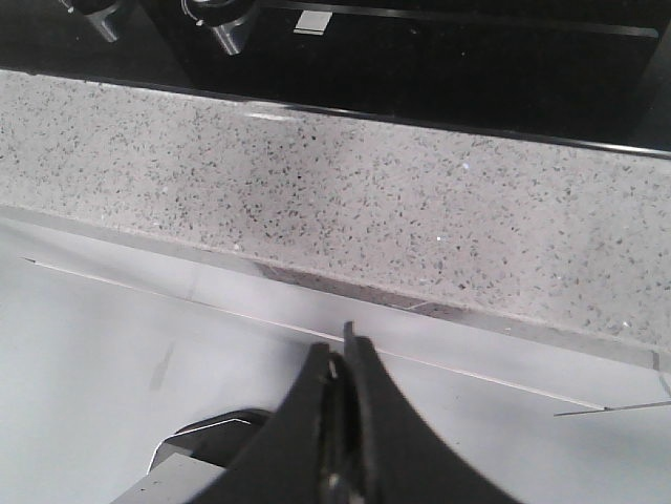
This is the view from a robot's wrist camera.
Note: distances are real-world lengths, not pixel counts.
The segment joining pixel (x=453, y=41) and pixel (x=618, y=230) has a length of twelve centimetres.
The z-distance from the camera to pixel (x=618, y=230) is twenty-three centimetres.
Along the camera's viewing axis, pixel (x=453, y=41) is twenty-seven centimetres out.
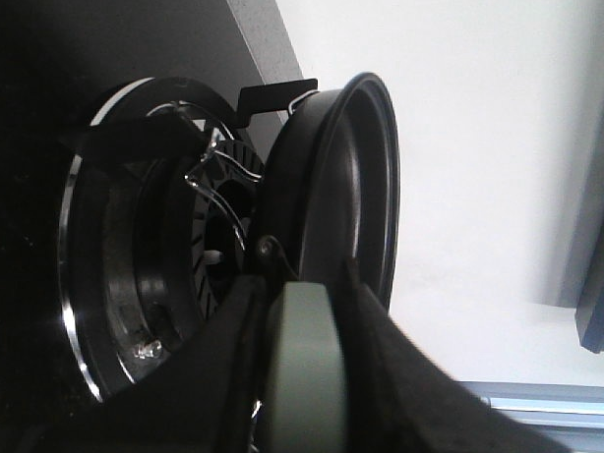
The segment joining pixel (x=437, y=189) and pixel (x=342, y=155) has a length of thirty-six centimetres.
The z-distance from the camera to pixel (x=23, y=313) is sixteen centimetres.
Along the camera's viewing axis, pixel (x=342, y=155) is twenty-eight centimetres out.
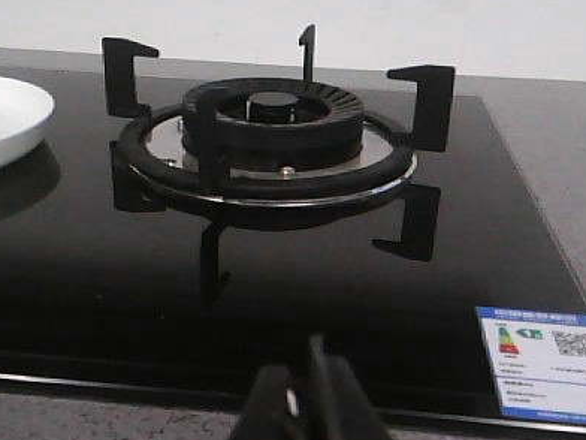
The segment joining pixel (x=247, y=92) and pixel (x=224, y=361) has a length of twenty-five centimetres.
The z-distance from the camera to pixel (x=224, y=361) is twenty-six centimetres.
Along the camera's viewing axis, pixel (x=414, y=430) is twenty-three centimetres out.
